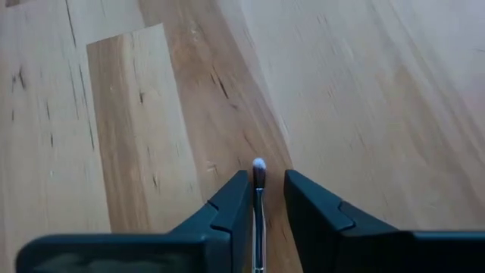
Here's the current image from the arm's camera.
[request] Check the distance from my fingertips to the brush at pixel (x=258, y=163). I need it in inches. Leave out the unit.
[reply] 0.4
